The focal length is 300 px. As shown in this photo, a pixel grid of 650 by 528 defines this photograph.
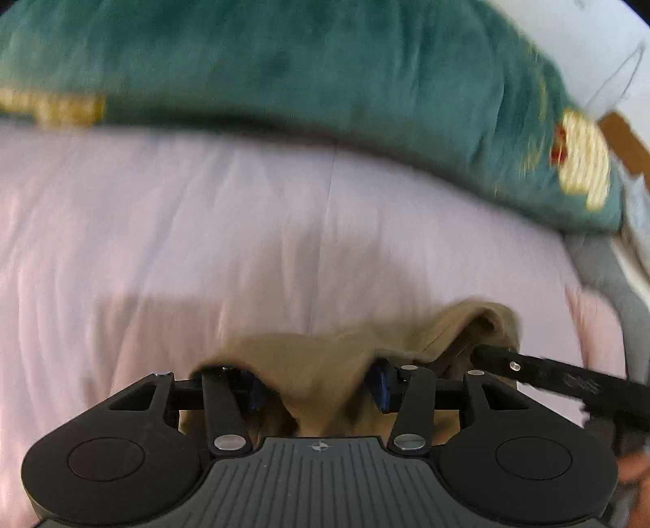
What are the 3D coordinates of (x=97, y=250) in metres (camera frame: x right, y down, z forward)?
(-0.172, -0.020, 0.184)

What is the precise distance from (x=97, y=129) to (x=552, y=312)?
0.723m

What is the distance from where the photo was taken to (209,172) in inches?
10.39

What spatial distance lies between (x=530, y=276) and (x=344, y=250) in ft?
1.248

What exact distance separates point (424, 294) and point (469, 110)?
0.701 ft

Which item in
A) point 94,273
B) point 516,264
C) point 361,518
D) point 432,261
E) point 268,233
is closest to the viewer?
point 361,518

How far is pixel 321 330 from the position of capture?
0.236 meters

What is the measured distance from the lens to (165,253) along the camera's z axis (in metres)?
0.209

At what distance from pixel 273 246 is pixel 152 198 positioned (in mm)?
116

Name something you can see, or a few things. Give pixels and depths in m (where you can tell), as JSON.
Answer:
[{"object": "black bar", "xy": [569, 380]}, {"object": "pink bed sheet", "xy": [203, 228], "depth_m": 0.234}, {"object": "tan garment", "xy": [325, 362]}]

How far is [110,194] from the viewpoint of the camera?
208 millimetres

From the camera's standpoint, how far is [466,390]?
0.081 meters

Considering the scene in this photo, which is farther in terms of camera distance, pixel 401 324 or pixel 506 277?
pixel 506 277

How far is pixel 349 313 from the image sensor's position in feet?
0.833

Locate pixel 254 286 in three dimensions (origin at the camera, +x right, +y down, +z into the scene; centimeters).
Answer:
(-5.4, 0.7, 23.0)

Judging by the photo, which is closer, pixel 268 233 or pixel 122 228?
pixel 122 228

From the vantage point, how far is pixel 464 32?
22.4 cm

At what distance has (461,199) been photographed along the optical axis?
446mm
